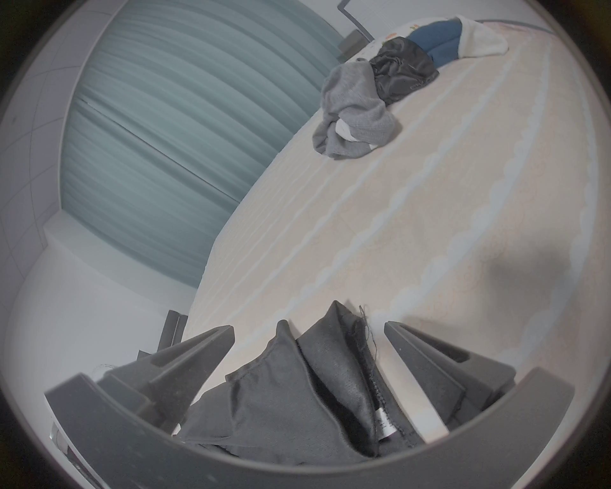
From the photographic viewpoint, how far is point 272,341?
18.5 centimetres

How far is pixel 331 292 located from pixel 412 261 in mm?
83

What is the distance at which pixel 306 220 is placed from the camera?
10.60 inches

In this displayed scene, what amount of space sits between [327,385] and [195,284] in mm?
2734

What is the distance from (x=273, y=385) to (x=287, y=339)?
59 mm

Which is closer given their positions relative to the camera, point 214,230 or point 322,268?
point 322,268

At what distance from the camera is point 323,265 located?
190 millimetres

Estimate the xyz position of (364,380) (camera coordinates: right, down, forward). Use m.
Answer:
(0.043, 0.097, 0.093)

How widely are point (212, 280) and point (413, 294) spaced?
742mm

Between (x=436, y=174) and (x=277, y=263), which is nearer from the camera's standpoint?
(x=436, y=174)

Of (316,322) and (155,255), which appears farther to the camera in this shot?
(155,255)

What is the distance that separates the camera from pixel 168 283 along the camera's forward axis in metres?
1.901

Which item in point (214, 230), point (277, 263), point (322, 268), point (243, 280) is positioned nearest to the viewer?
point (322, 268)

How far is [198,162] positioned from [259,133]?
590 mm

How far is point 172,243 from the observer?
166.8 cm

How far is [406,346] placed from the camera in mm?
64

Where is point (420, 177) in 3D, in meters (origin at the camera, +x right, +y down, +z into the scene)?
(0.118, -0.069, 0.141)

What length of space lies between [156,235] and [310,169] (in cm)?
213.3

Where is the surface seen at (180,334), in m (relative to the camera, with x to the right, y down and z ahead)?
(-1.563, 1.121, 1.609)

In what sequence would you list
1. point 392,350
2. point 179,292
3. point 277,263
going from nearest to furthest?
1. point 392,350
2. point 277,263
3. point 179,292

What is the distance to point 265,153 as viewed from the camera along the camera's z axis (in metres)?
1.260

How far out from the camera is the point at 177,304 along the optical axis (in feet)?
6.124

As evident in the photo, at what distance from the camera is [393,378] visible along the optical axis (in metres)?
0.084
